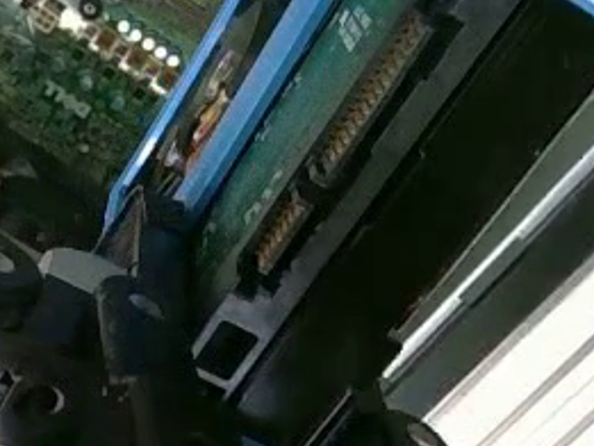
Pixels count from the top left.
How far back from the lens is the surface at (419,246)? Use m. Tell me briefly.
It's about 0.126 metres away.
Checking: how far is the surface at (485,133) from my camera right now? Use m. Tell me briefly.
The camera is 0.121 metres from the surface at (485,133).
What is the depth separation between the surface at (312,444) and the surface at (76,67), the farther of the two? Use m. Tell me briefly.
Close to 0.333 metres.
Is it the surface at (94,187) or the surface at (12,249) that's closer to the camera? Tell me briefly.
It's the surface at (12,249).
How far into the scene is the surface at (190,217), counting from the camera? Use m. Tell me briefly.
Roughly 0.154 metres.
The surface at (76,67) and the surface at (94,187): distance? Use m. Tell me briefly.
~0.072 metres
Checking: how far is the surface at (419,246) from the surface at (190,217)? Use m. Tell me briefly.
0.044 metres
